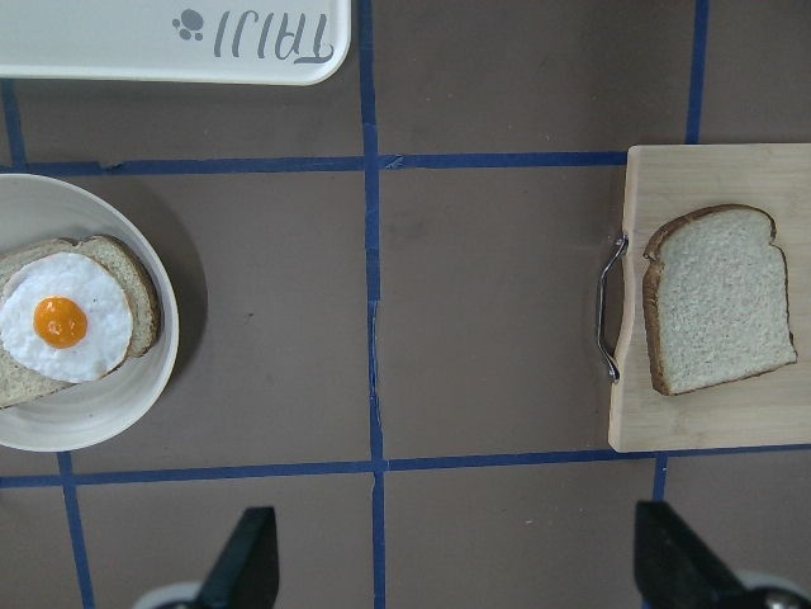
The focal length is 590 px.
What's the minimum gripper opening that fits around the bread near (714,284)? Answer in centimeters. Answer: Close to 10.7 centimeters.
